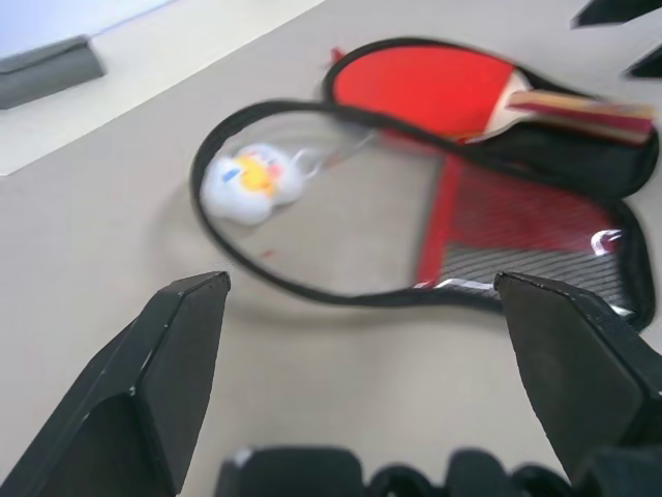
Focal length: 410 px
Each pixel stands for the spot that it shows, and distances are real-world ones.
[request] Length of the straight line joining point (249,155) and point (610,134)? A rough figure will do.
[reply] 27 cm
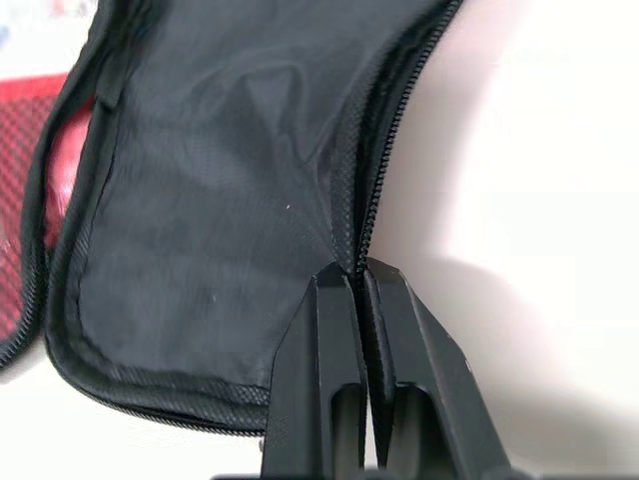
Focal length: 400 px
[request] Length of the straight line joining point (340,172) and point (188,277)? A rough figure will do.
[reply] 6 cm
